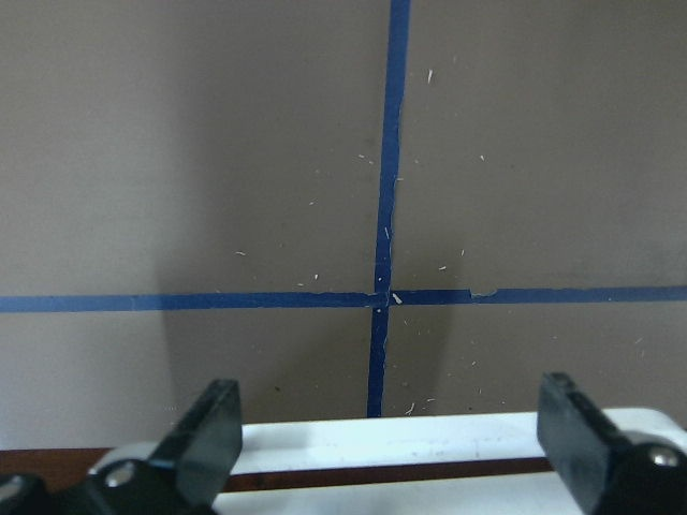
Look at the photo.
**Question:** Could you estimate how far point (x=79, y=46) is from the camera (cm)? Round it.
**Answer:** About 24 cm

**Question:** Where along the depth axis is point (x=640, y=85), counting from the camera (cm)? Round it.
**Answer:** About 27 cm

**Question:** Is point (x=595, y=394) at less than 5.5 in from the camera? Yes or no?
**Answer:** No

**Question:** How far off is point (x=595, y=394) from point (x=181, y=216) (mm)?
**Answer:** About 289 mm

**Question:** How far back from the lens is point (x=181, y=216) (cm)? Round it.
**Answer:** About 27 cm

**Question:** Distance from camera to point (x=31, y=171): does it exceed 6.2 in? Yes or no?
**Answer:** Yes

